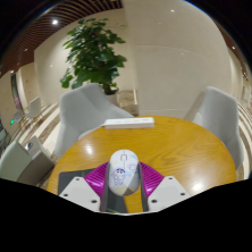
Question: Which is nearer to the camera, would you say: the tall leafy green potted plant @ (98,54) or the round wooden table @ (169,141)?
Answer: round wooden table

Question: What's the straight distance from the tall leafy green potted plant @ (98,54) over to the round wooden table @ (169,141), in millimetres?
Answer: 1238

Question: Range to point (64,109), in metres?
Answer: 0.858

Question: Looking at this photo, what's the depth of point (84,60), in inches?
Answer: 39.6

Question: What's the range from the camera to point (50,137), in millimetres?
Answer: 1733

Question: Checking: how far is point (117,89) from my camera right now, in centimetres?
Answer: 171.2

